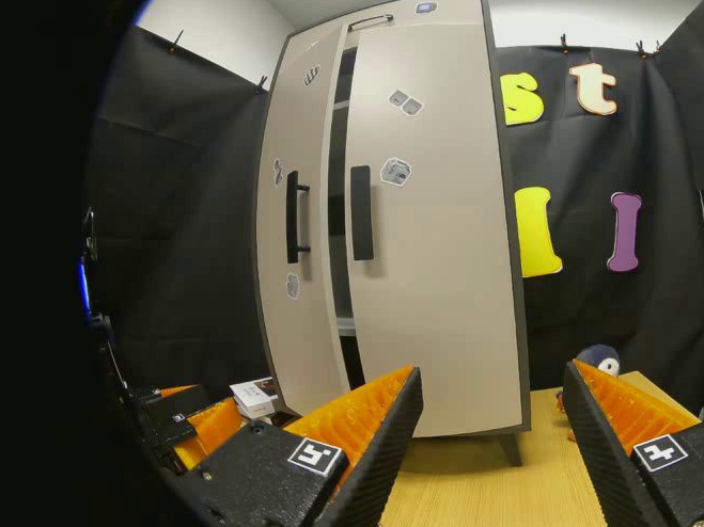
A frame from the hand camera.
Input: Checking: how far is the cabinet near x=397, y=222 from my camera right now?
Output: 38.2 centimetres
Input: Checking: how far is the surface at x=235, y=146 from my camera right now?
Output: 110.9 centimetres
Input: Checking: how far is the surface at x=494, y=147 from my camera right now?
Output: 36.5 centimetres
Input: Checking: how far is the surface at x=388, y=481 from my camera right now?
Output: 8.9 centimetres
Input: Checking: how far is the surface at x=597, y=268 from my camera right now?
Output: 76.4 centimetres
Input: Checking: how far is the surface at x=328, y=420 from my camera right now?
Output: 10.7 centimetres
